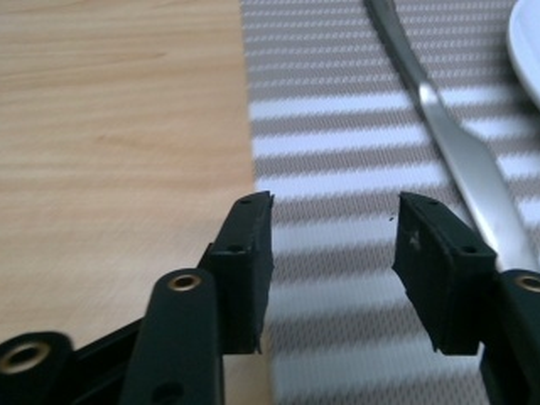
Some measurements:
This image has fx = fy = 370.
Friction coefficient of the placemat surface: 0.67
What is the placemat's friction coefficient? The placemat's friction coefficient is 0.67.
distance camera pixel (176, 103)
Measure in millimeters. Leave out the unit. 173
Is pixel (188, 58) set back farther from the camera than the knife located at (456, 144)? yes
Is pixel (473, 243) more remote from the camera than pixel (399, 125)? no
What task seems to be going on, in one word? Tablesetting
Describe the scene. A black two-fingered gripper is open above a grey and white striped placemat on a light wooden table. A silver knife lies on the placemat to the right. The edge of a white dish, probably a plate, shows at the upper right.
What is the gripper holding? Nothing visible.
